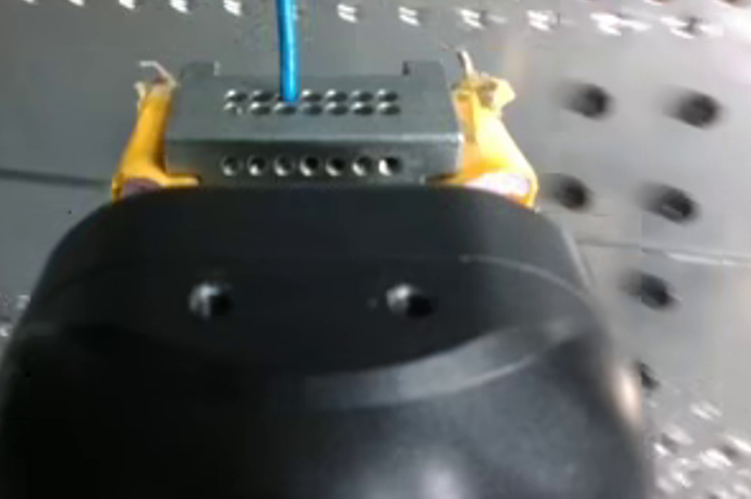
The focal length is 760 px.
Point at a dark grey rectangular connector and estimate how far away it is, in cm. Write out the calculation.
Pixel: (370, 131)
Opposite edges: (169, 124), (459, 124)
Apparent span = 459 - 169 = 290 px
Actual span ≈ 4.7 cm
Distance = focal length * actual span / apparent span = 760 * 4.7 / 290 = 12.3 cm
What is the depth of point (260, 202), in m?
0.090
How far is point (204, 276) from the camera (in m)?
0.080
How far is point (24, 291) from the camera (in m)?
0.319
